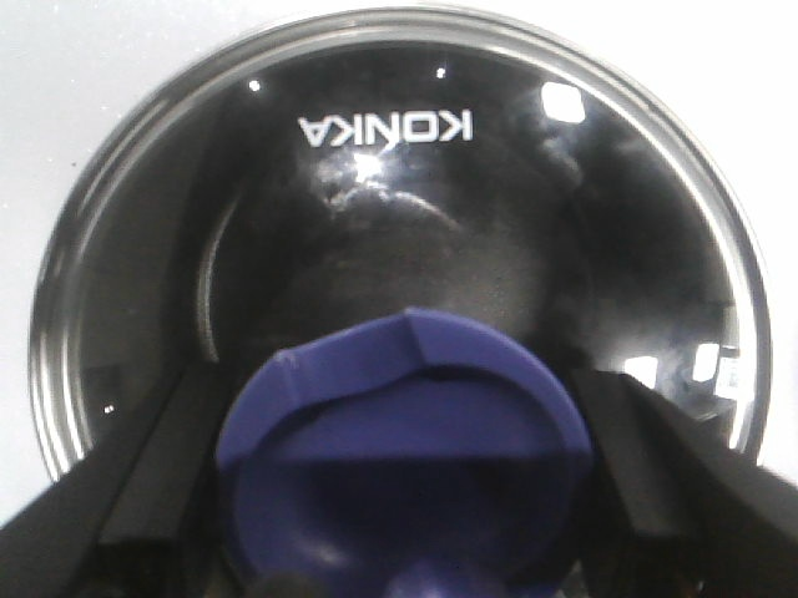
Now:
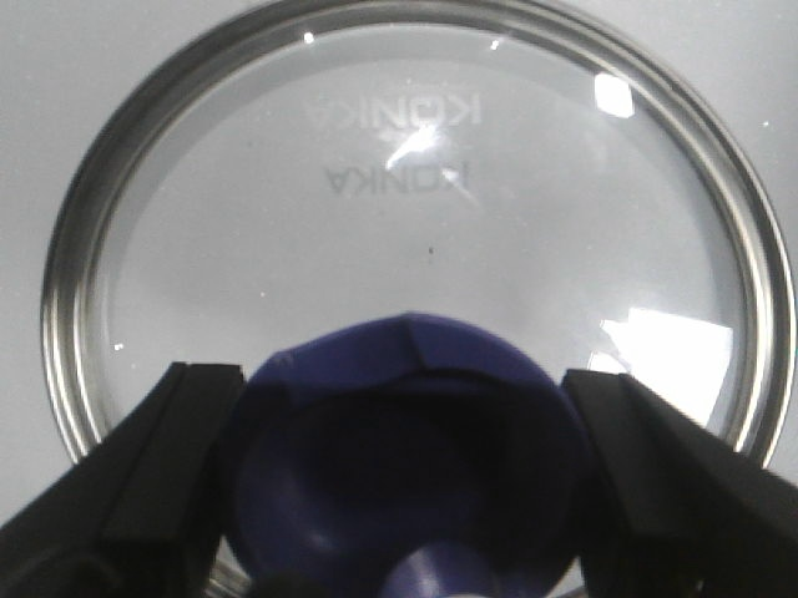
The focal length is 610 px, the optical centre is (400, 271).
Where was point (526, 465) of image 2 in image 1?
moved
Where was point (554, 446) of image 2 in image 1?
moved
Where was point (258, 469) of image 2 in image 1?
moved
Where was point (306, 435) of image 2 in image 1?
moved
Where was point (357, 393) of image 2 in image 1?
moved
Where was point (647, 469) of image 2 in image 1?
on the gripper
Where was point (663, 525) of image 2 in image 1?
on the gripper
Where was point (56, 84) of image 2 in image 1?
out of view
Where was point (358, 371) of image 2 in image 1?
moved
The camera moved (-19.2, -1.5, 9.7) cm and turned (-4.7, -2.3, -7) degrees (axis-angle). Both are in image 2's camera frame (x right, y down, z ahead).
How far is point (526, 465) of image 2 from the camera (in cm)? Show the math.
Match in image 1: it moved, so can't triangulate
Estimated depth ≈ 9.2 cm
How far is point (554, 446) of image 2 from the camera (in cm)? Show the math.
Match in image 1: it moved, so can't triangulate
Estimated depth ≈ 9.2 cm
